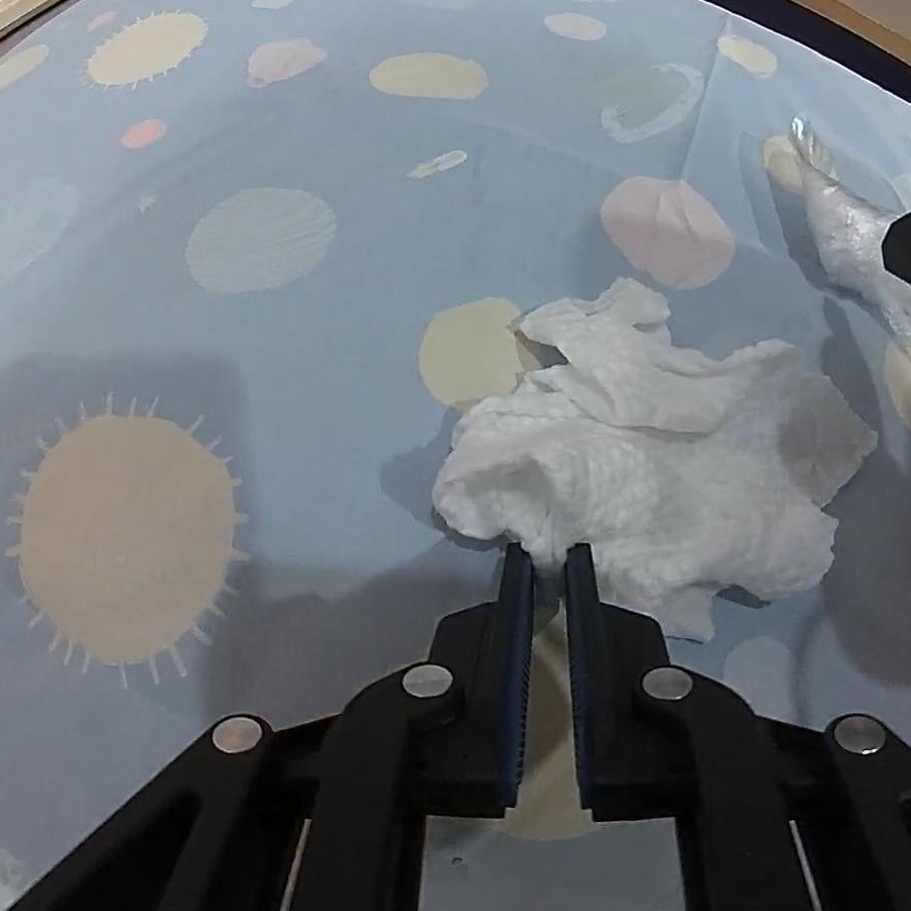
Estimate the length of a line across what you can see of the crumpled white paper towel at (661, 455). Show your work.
Physical size ≈ 8.9 cm
Edge pixels: (515, 386), (836, 539)
Apparent size = √((836 - 515)² + (539 - 386)²) = 356 px
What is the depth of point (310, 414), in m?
0.145
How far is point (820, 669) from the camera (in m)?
0.135
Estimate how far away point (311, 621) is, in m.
0.121
